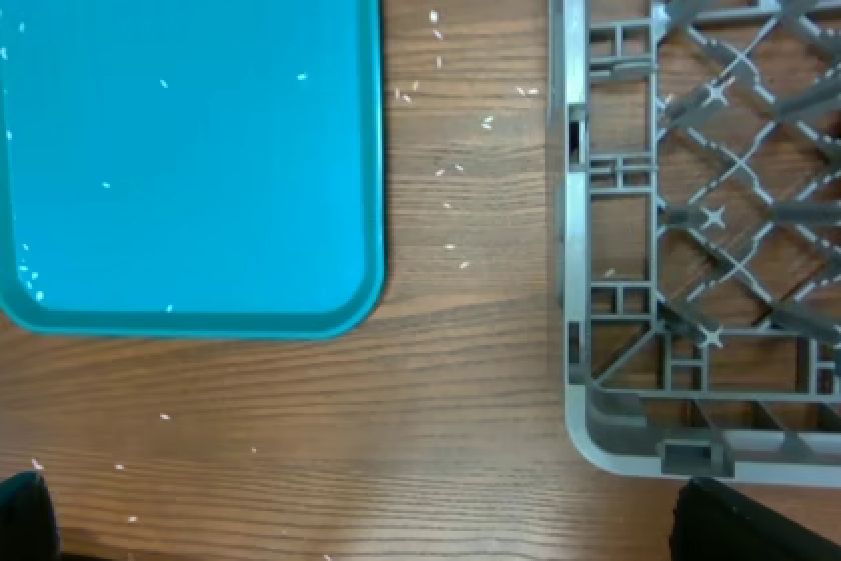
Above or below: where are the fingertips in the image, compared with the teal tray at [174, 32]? Below
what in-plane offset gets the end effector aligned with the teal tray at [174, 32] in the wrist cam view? Left 0.128 meters, up 0.038 meters
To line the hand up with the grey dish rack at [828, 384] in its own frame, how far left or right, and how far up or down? Right 0.247 meters, down 0.125 meters
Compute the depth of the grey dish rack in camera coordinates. 0.341 meters
